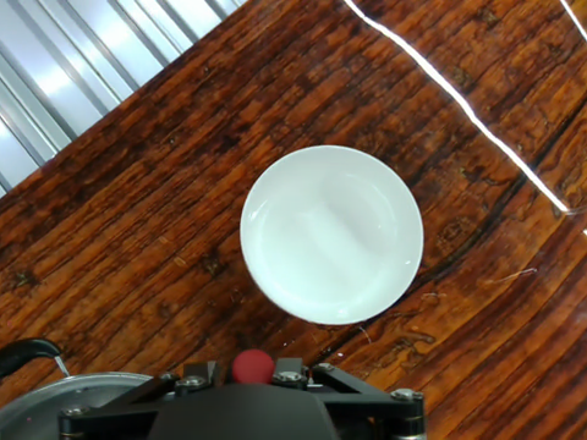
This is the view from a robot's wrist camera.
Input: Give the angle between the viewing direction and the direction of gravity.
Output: 13 deg
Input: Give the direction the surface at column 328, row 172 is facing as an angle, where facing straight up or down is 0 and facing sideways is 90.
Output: 61 deg
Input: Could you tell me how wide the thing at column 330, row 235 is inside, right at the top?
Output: 14 centimeters
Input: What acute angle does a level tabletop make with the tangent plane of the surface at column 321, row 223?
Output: 4 deg
